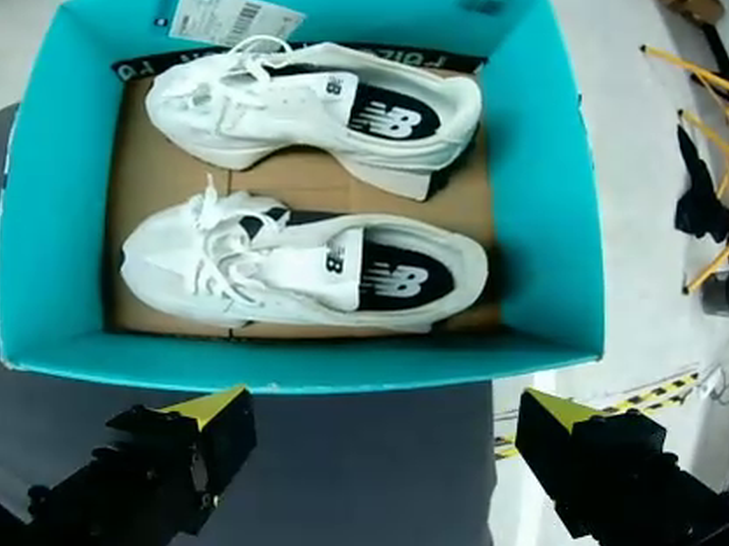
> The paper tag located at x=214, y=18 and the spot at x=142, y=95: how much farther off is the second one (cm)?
7.2
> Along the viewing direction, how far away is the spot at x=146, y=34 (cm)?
24.1
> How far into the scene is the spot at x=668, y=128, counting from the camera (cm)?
128.7
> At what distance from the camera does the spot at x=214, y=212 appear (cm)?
23.9
